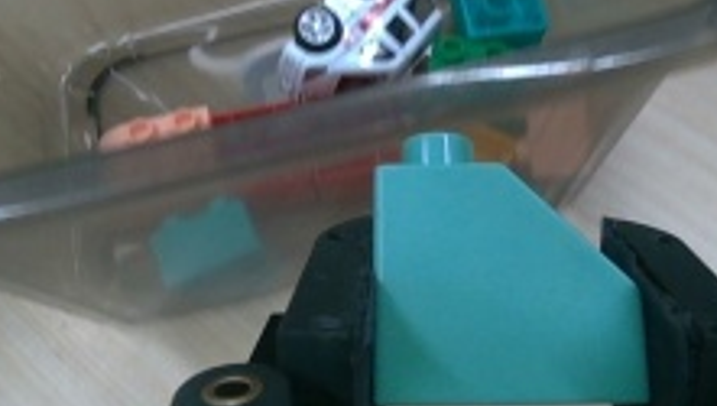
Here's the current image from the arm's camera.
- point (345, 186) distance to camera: 7.1 inches
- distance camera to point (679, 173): 10.4 inches
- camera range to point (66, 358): 10.2 inches
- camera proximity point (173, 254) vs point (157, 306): point (173, 254)
